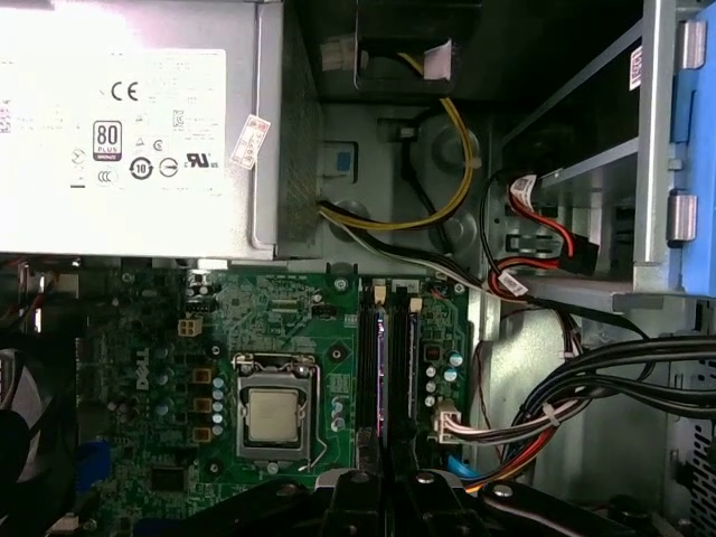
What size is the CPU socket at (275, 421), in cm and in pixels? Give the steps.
Actual span ≈ 6.6 cm
Edge pixels: (275, 354), (275, 461)
Apparent span = 461 − 354 = 107 px
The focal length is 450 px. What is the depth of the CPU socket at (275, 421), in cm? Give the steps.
Depth = focal length × actual span ÷ apparent span = 450 × 6.6 ÷ 107 = 27.8 cm
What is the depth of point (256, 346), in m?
0.275
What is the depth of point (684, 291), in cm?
12.6
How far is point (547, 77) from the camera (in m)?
0.206
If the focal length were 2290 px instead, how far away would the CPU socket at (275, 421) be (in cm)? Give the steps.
Depth = focal length × actual span ÷ apparent span = 2290 × 6.6 ÷ 107 = 141.3 cm
